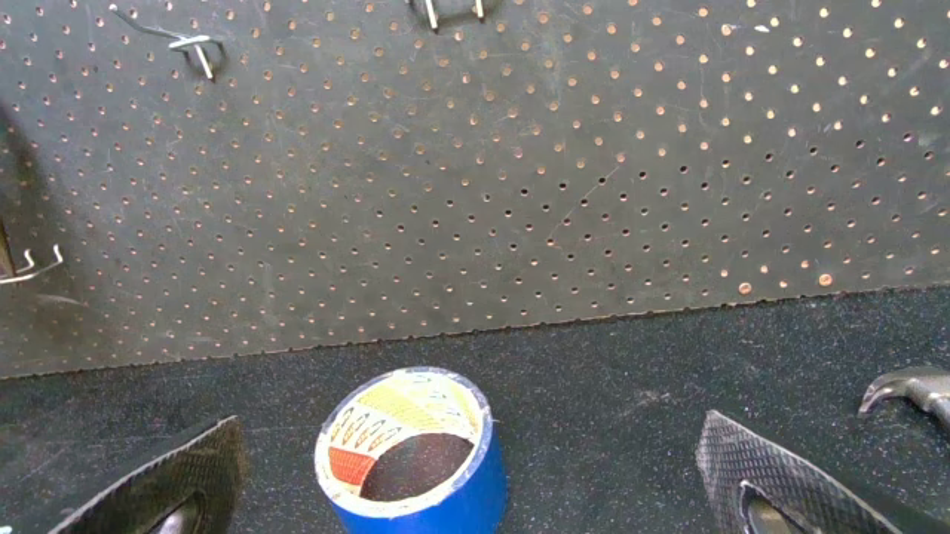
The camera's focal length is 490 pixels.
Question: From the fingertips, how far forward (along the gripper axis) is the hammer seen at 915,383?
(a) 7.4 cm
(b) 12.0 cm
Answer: b

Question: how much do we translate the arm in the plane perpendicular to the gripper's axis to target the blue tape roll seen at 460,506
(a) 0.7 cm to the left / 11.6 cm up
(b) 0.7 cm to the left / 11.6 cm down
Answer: b

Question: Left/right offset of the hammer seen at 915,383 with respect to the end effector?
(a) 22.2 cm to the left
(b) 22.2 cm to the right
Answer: b

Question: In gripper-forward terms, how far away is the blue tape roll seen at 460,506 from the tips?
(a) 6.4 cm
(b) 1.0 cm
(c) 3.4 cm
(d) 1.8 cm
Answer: a

